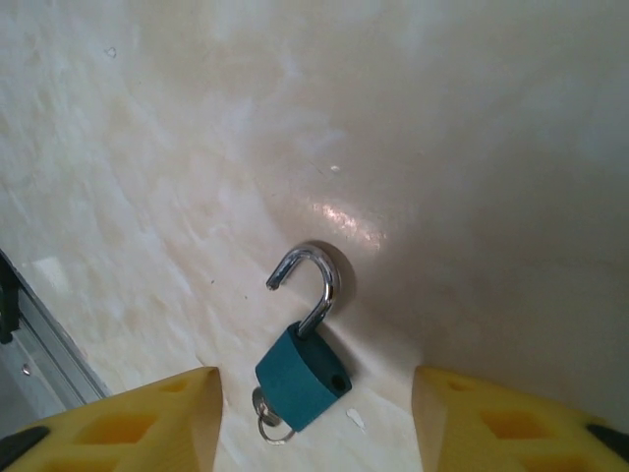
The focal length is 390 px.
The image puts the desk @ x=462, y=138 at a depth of 79 mm.
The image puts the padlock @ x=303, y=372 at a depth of 106 mm.
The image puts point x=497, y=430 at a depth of 72 mm.
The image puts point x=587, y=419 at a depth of 66 mm.
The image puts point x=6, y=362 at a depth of 330 mm.
